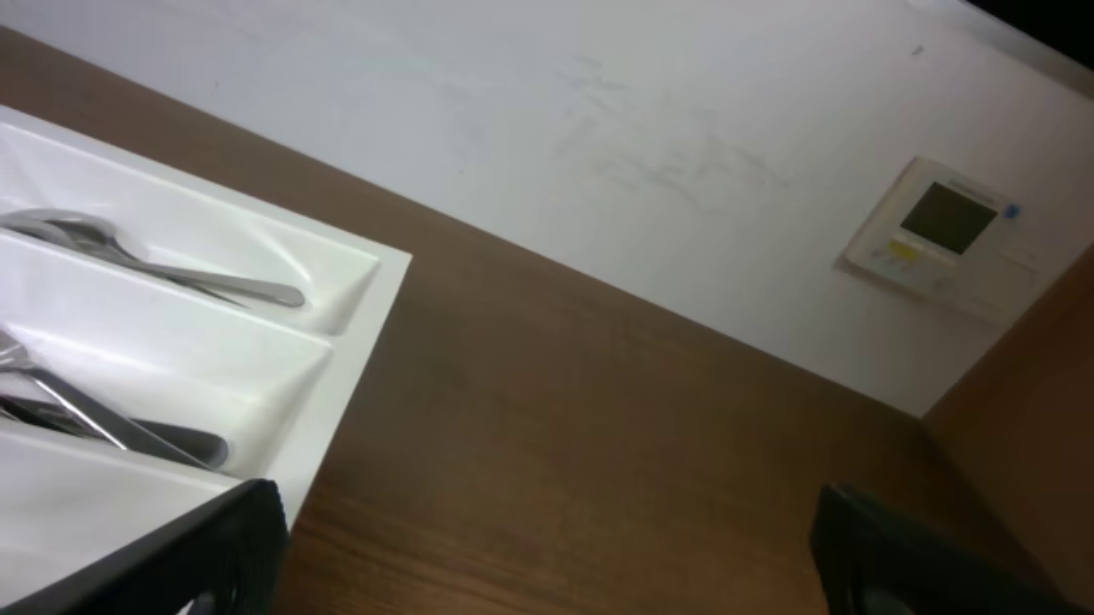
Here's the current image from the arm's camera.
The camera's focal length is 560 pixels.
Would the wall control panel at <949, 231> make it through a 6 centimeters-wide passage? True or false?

False

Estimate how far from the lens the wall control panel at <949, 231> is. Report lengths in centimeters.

58.8

